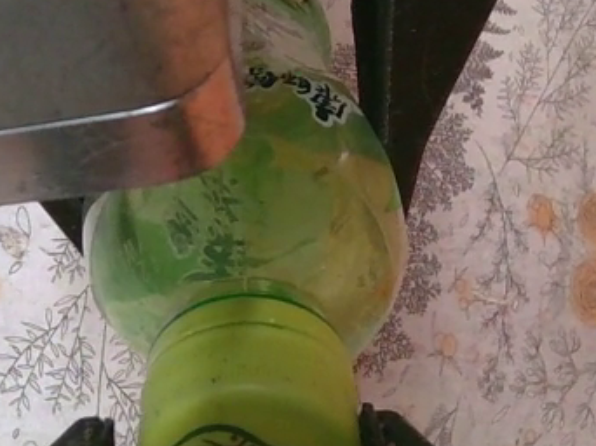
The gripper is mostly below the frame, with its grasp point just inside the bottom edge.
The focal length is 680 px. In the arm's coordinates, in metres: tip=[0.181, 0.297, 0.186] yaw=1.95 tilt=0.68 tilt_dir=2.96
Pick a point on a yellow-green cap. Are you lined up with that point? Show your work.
Yellow-green cap: at (244, 441)
Where the gripper would land if lowered vertically: (234, 444)
Offset right in the image ≈ -0.004 m
Offset up in the image ≈ 0.004 m
Image right, in the arm's axes = (cos(yaw), sin(yaw)) = (cos(1.95), sin(1.95)) = (-0.370, 0.929)
Image up, in the arm's axes = (-sin(yaw), cos(yaw)) = (-0.929, -0.370)
Move = offset right * image right + offset up * image up = -0.004 * (-0.370, 0.929) + 0.004 * (-0.929, -0.370) = (-0.002, -0.005) m
Target = tip + move = (0.181, 0.297) + (-0.002, -0.005) = (0.179, 0.292) m
Distance to move = sqrt((-0.002)^2 + (-0.005)^2) = 0.005 m
Lined up (within 0.02 m)? 0.005 < 0.02, so yes
